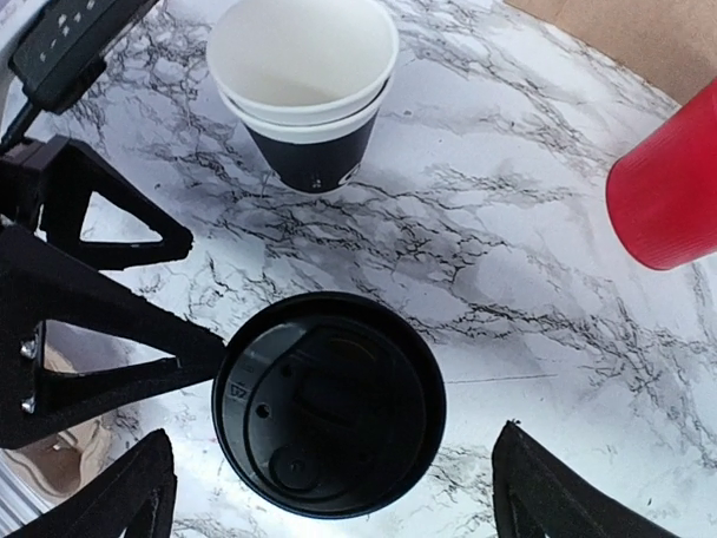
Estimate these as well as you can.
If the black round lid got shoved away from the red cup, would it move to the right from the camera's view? no
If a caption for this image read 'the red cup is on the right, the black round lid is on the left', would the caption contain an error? no
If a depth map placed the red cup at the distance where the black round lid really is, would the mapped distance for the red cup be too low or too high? too low
